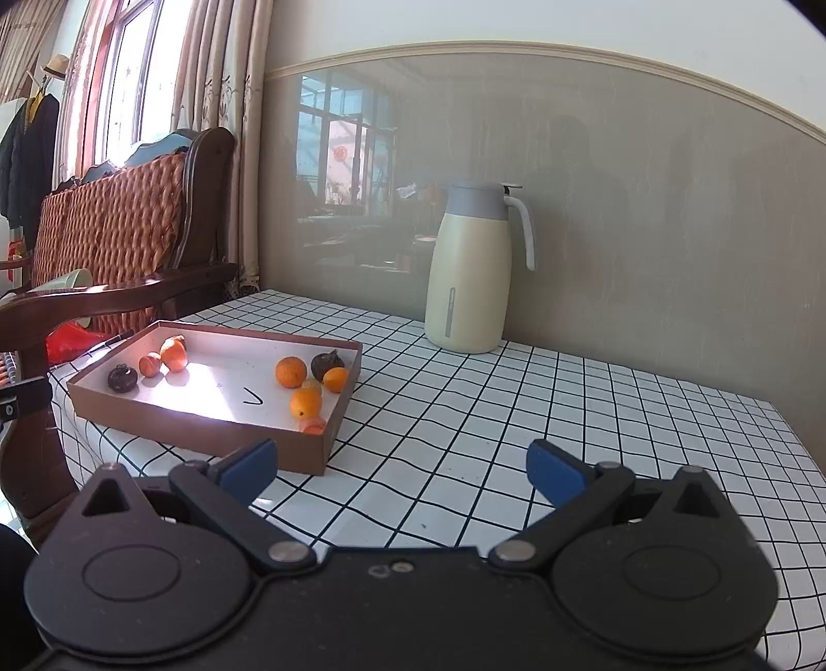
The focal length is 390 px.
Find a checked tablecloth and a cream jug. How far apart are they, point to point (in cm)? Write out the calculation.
Checked tablecloth: at (517, 413), depth: about 45.0 cm
Cream jug: at (470, 271), depth: about 55.9 cm
Offset in the image plane: about 19.7 cm
Depth offset = 55.9 - 45.0 = 10.9 cm
Total distance = sqrt(offset in the image plane^2 + depth offset^2) = sqrt(19.7^2 + 10.9^2) = 22.5 cm
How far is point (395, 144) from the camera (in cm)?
67.8
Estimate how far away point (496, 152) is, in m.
0.606
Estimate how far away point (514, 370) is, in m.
0.562
